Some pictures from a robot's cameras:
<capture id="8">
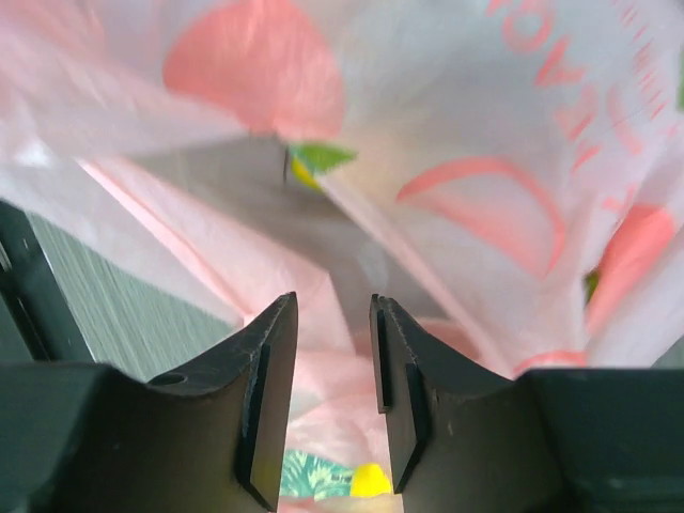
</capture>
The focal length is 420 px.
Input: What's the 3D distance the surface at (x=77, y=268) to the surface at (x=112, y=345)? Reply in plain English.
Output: I get 62 mm.
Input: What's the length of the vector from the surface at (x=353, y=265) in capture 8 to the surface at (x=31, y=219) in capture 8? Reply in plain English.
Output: Just about 231 mm.
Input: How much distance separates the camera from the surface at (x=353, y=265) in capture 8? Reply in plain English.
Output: Maybe 291 mm.
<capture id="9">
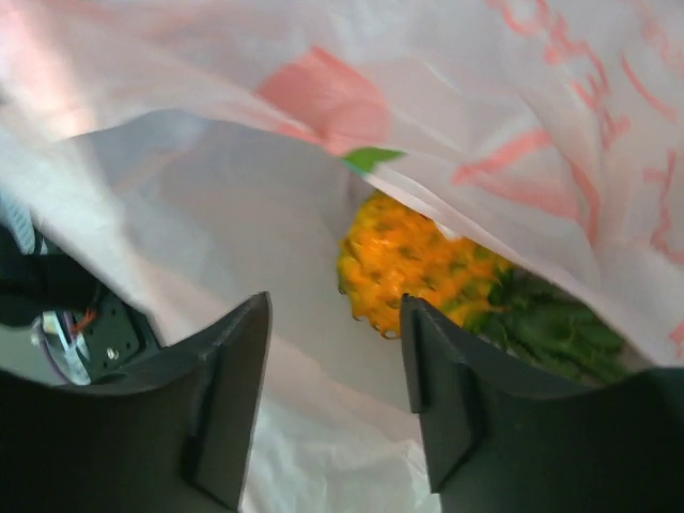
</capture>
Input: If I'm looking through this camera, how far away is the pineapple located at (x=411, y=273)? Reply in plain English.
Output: About 225 mm from the camera.
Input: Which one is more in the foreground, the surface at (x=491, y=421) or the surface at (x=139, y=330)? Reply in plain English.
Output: Going with the surface at (x=491, y=421).
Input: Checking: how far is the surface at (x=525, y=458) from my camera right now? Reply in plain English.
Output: Depth: 60 mm.
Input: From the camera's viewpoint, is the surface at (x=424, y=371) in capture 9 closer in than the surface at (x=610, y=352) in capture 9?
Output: yes
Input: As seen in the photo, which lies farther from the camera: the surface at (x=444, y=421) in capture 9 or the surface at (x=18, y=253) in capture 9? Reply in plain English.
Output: I think the surface at (x=18, y=253) in capture 9.
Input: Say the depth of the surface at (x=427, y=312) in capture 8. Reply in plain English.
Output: About 286 mm.
